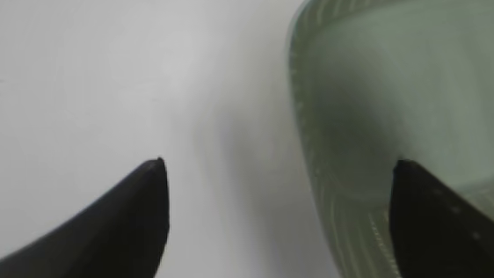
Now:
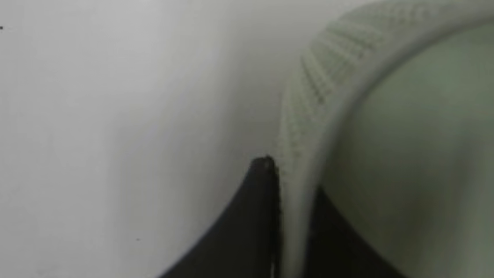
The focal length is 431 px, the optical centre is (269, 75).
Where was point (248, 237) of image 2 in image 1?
on the gripper
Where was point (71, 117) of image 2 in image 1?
out of view
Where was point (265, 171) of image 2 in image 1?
on the gripper
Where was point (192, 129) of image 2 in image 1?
out of view
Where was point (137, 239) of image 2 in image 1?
out of view
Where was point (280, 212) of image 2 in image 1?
on the gripper
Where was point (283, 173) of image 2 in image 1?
on the gripper
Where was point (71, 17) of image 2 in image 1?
out of view
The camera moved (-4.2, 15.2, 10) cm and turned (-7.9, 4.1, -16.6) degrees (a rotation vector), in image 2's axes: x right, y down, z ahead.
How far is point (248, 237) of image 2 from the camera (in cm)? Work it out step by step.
Match in image 1: it moves with the camera, so can't triangulate
Estimated depth ≈ 8.0 cm
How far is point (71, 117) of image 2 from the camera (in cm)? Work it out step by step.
Match in image 1: out of view, so can't triangulate
Estimated depth ≈ 19.2 cm
